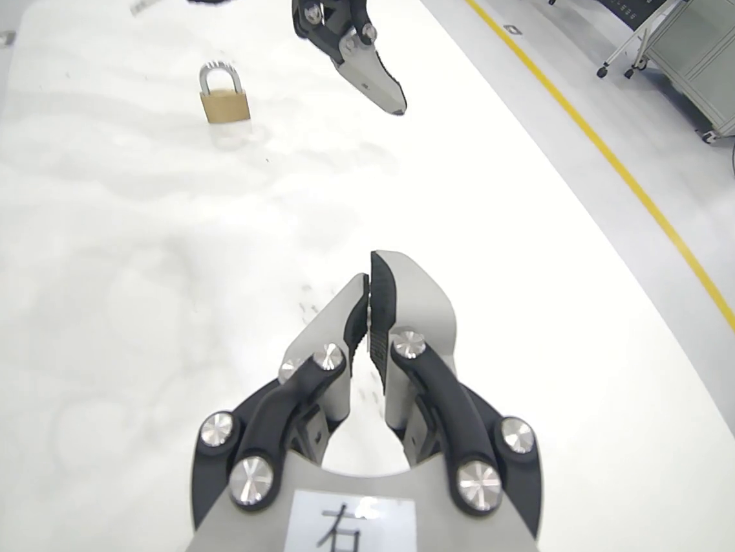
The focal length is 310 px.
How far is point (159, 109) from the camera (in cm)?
34.1
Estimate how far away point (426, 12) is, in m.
0.506
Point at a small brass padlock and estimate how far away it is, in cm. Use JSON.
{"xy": [222, 105], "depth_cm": 32.3}
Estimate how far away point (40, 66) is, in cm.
35.8
